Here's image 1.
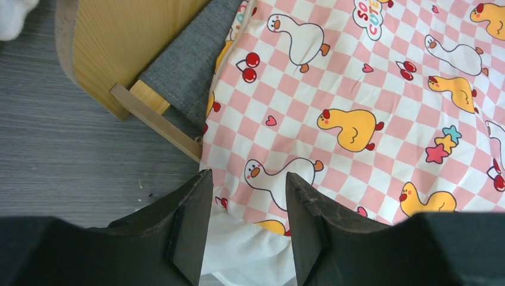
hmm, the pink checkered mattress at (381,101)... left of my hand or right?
right
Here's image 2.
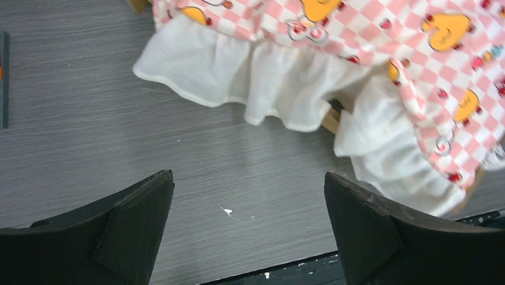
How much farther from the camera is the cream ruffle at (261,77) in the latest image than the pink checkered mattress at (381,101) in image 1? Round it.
0.06 meters
